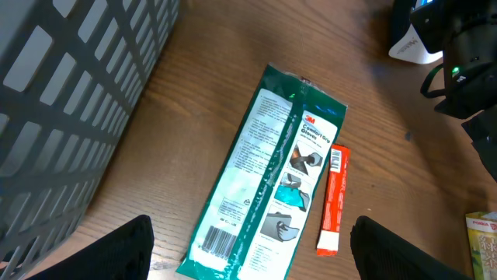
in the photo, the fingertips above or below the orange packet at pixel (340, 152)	below
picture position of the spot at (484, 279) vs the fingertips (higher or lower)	lower
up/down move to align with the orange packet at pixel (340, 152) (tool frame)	down 10.8 centimetres
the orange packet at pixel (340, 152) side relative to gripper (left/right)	right
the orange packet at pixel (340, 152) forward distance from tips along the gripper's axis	25.7 centimetres
